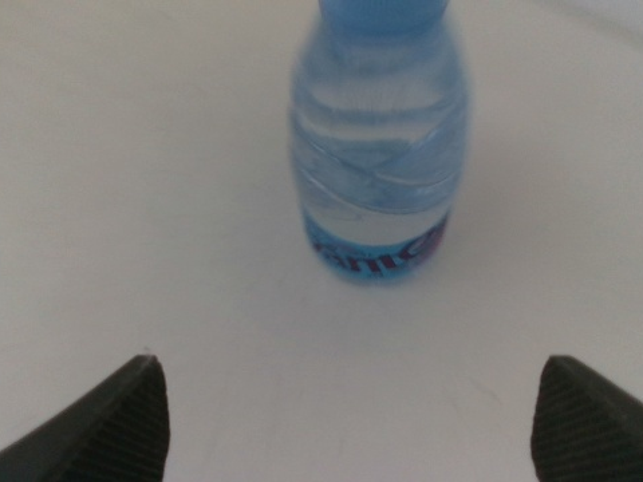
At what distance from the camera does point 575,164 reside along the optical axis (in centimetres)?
33.2

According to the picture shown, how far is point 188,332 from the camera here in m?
0.300

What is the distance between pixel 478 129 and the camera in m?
0.344

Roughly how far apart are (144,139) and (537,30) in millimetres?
243

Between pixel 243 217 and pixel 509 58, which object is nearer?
pixel 243 217

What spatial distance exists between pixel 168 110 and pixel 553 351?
247 millimetres

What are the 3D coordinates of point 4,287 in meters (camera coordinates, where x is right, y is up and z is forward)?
(-0.164, -0.024, 0.314)

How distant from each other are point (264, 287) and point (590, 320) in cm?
16.0

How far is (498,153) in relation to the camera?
13.24 inches

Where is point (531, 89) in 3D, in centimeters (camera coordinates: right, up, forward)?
(12.1, 8.8, 35.3)

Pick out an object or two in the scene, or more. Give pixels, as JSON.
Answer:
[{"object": "bottle", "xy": [381, 147]}]

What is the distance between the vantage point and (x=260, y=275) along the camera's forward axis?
0.311 meters

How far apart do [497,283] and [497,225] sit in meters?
0.032

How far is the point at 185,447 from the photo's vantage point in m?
0.279

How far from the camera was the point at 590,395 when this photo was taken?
9.7 cm

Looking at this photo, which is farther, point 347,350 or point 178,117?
point 178,117

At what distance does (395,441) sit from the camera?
27.7cm

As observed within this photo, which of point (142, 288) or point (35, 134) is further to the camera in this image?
point (35, 134)
